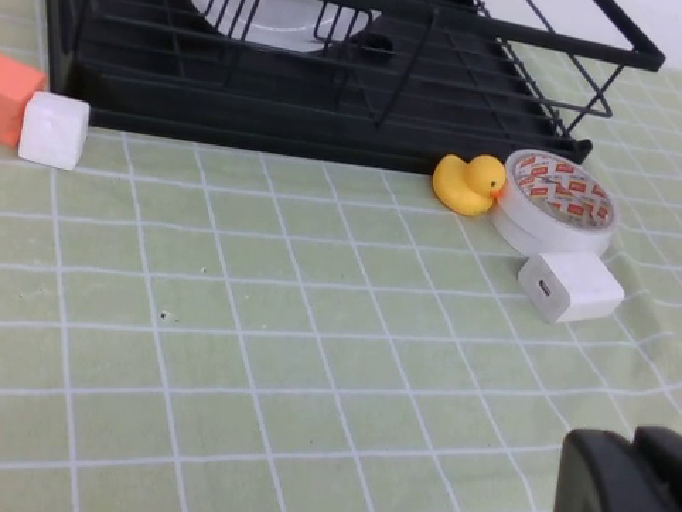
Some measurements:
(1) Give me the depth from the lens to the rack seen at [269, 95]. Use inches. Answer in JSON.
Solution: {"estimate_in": 24}
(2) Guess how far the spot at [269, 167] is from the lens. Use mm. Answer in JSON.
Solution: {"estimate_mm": 588}
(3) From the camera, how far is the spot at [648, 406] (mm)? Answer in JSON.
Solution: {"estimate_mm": 561}
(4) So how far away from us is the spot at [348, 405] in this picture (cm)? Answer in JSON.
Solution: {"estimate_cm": 46}
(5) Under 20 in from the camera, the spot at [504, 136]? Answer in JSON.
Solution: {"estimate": false}
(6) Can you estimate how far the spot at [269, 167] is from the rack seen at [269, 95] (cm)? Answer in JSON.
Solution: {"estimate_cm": 6}
